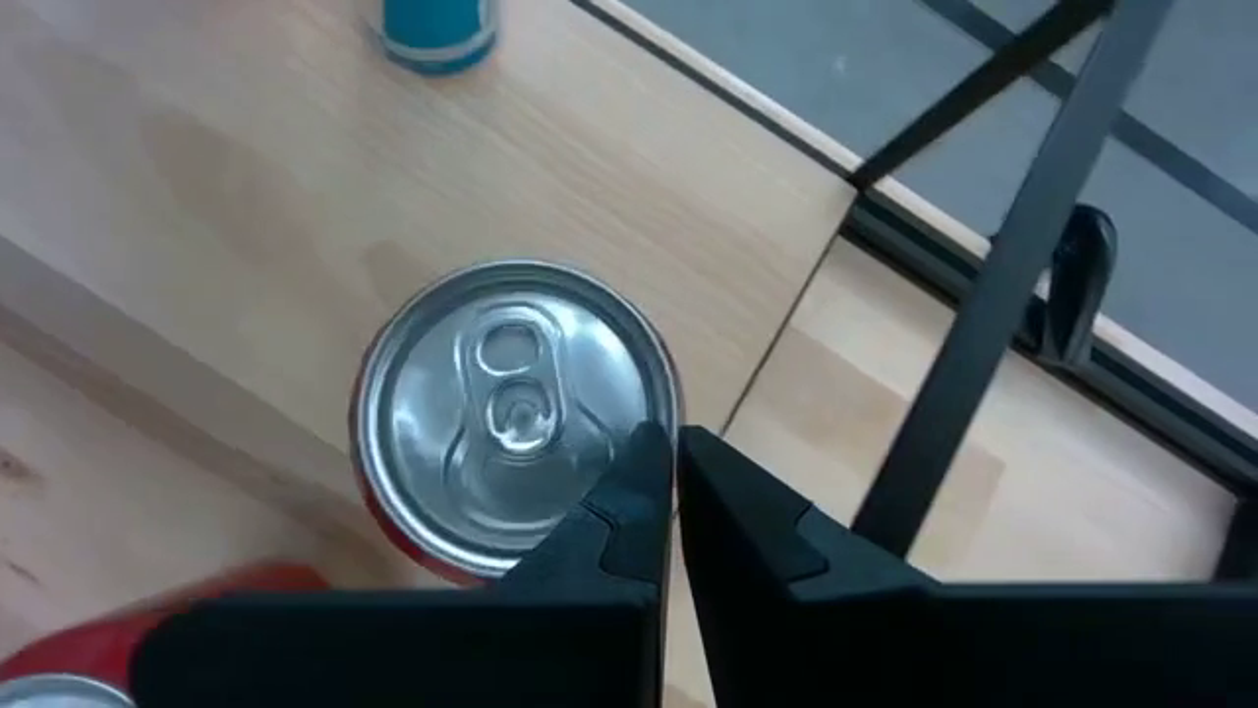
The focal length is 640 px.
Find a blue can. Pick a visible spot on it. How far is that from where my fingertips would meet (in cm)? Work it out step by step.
Where the fingertips would meet: pixel (687, 458), depth ≈ 10.9 cm
Blue can: pixel (439, 32), depth ≈ 22.2 cm
Forward = object depth - fingertip depth = 22.2 - 10.9 = 11.3 cm
Right of the fingertips ≈ -7.5 cm
Down from the fingertips ≈ -12.9 cm
Total distance = √(forward² + right² + down²) = √(11.3² + (-7.5)² + (-12.9)²) = 18.7 cm
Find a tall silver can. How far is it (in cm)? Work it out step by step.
Location: (517, 372)
Edge pixels: (369, 506), (628, 301)
Size in pixels = √((628 - 369)² + (506 - 301)²) = 330 px
True size ≈ 5.7 cm
Depth = focal length · true size / size in pixels = 640 · 5.7 / 330 = 11.1 cm
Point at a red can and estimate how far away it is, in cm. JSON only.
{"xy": [75, 665], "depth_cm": 13.7}
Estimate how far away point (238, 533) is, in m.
0.252
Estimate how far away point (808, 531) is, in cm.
6.8
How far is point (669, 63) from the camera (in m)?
0.263
